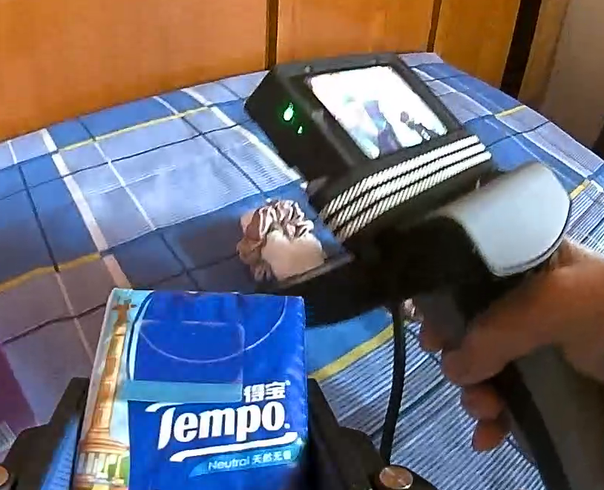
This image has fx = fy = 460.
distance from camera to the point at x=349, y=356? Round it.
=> Approximately 0.27 m.
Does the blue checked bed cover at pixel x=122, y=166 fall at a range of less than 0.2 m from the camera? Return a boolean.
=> False
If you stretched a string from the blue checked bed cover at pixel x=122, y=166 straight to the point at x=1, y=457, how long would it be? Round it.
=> Approximately 0.28 m.
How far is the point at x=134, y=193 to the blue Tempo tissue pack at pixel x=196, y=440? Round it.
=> Approximately 0.30 m.
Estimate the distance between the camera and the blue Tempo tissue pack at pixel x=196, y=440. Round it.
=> Approximately 0.09 m.
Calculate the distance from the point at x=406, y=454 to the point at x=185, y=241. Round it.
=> Approximately 0.21 m.
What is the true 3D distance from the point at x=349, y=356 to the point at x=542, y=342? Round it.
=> Approximately 0.14 m.
